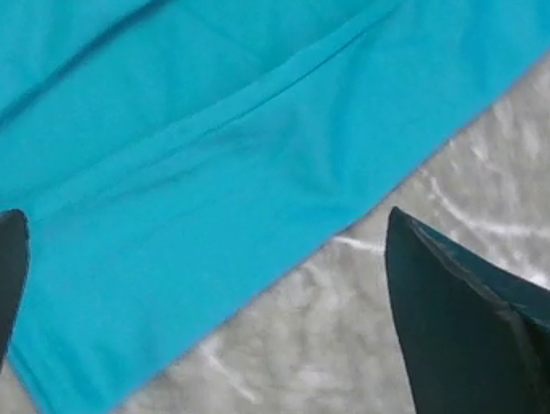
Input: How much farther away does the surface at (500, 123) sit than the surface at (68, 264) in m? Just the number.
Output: 0.082
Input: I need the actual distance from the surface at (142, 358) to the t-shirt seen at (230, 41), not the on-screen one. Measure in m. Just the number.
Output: 0.158
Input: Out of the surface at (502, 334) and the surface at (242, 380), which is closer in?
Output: surface at (502, 334)
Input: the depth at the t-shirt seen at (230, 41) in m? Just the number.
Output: 0.313
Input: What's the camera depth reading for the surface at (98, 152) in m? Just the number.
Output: 0.290
